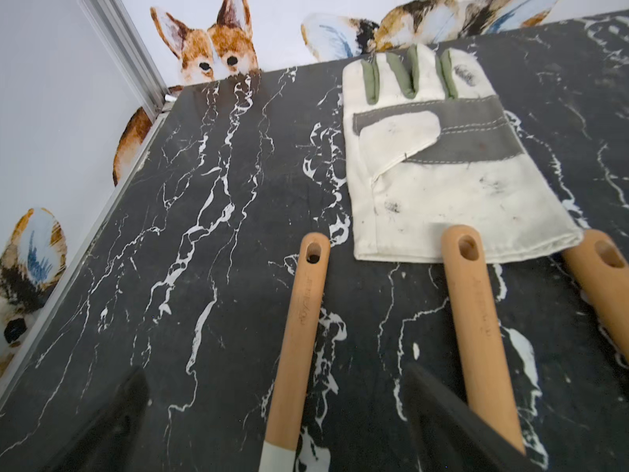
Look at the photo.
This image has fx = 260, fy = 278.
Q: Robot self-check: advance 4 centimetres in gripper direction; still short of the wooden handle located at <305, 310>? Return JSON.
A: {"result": true}
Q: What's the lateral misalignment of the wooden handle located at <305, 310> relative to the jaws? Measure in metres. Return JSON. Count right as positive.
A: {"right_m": 0.018}
